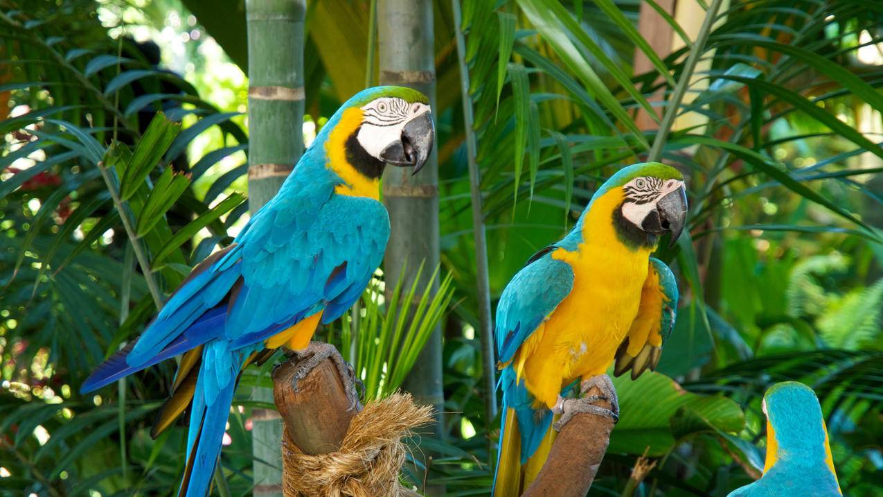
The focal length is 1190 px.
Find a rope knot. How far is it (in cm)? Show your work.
Position in the image: (358, 454)
Opposite edges: (285, 496), (430, 411)
Size in the image = √((430 − 285)² + (496 − 411)²) = 168 px
Real size ≈ 20.1 cm
Depth = focal length × real size / size in the image = 1190 × 20.1 / 168 = 142.4 cm
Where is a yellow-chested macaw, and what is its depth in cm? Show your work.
Position in the image: (586, 314)
Opposite edges: (494, 489), (665, 166)
Size in the image = √((665 − 494)² + (489 − 166)²) = 365 px
Real size ≈ 48.1 cm
Depth = focal length × real size / size in the image = 1190 × 48.1 / 365 = 156.8 cm
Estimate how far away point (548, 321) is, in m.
1.581
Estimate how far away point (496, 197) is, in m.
1.950
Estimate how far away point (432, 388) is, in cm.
191.9
